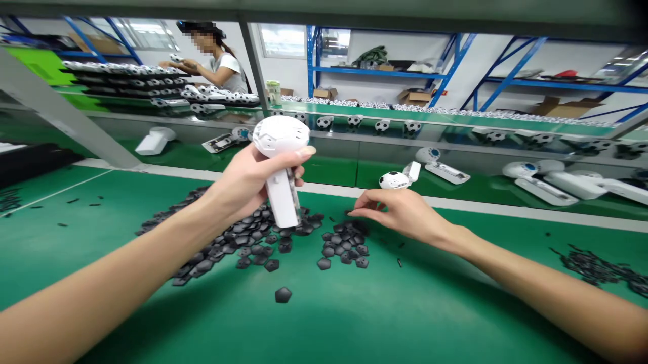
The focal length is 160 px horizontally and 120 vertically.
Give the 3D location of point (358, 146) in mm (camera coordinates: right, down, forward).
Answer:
(112, -169, 605)

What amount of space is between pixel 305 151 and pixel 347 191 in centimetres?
23.7

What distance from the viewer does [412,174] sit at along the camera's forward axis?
390mm

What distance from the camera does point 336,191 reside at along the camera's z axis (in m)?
0.371

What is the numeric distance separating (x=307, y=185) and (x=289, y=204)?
0.187m

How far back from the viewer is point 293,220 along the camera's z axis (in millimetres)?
196

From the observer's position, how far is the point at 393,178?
35.6 centimetres

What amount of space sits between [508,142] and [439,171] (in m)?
0.851

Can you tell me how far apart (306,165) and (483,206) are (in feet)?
1.471

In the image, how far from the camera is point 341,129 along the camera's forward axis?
2.753 feet

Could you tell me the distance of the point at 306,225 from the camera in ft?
0.937

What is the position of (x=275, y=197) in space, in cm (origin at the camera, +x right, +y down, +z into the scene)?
(-6.2, 2.7, 18.2)

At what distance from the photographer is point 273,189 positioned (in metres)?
0.178

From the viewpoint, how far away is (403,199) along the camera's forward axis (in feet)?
0.688

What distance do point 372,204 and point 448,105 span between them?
10.596 ft

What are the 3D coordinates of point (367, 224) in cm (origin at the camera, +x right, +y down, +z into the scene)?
(7.2, 11.2, 29.4)

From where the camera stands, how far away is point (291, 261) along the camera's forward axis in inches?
9.26
